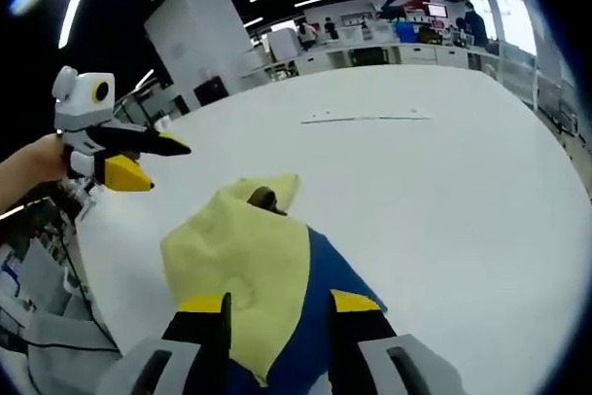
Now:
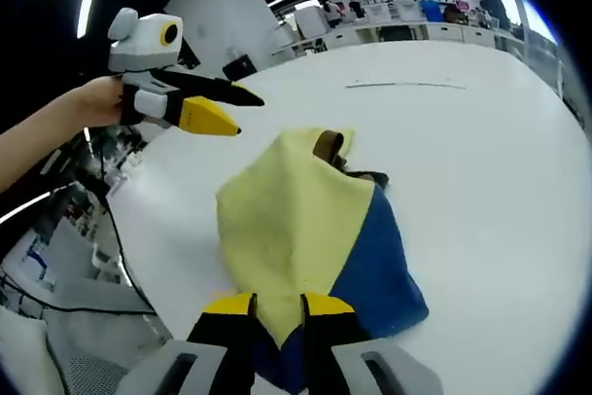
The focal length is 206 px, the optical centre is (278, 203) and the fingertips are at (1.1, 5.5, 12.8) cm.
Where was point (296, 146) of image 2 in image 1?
[233, 201]
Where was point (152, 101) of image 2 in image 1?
[82, 162]
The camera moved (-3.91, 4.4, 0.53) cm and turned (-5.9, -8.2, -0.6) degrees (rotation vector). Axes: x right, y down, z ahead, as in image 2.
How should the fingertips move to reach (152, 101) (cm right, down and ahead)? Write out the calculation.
In image 1: (82, 162)
Lens distortion: too large to triangulate
Depth ≈ 13.5 cm
Right of the camera ≈ -10.7 cm
Down from the camera ≈ -8.7 cm
From the fingertips = (right, down, depth) - fingertips = (-10.7, -8.7, 13.5) - (1.1, 5.5, 12.8) = (-11.8, -14.2, 0.7) cm
Would the fingertips close on that exact spot? no
